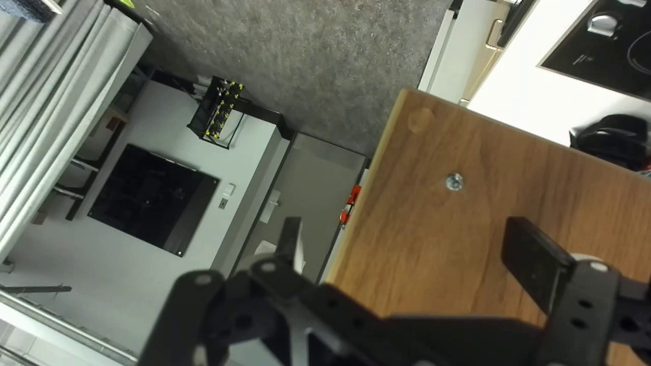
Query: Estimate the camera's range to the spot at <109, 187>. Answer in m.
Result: Roughly 3.22 m.
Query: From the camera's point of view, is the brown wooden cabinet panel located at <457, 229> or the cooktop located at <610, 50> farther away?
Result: The cooktop.
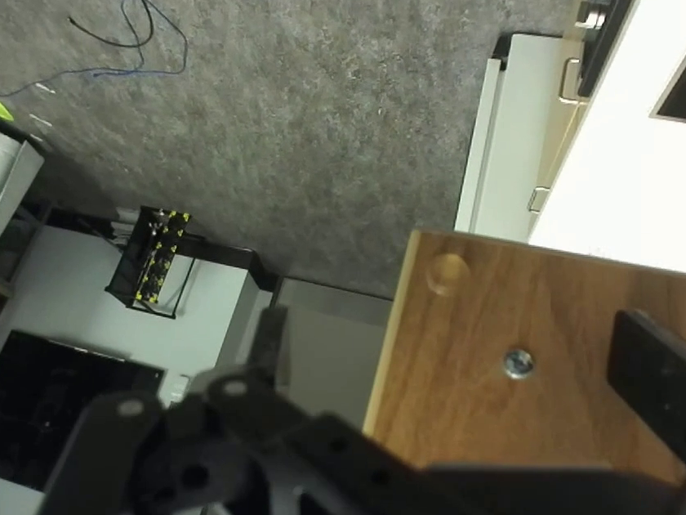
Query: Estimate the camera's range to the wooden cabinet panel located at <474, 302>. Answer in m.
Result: Roughly 0.17 m.
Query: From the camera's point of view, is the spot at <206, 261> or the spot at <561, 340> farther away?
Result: The spot at <206, 261>.
